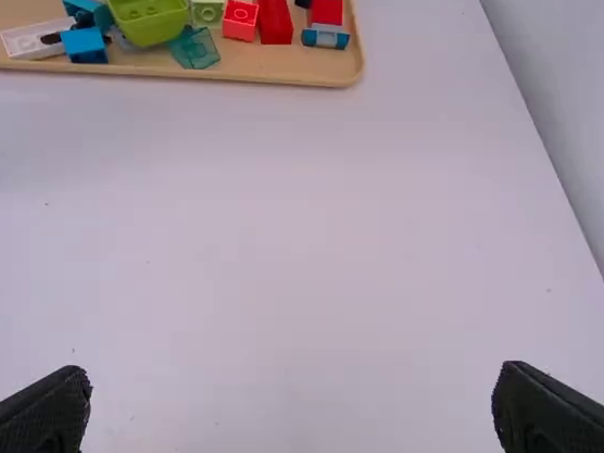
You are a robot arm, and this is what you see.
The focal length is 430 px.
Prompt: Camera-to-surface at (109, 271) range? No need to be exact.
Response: 12 inches

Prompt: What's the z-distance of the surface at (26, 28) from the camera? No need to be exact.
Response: 15 inches

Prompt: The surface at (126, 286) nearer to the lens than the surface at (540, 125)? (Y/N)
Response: Y

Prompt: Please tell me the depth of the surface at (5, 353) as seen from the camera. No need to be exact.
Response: 11 inches

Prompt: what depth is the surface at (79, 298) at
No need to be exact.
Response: 12 inches

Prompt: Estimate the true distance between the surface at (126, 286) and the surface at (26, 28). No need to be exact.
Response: 10 inches

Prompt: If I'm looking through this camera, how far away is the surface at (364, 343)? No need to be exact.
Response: 13 inches

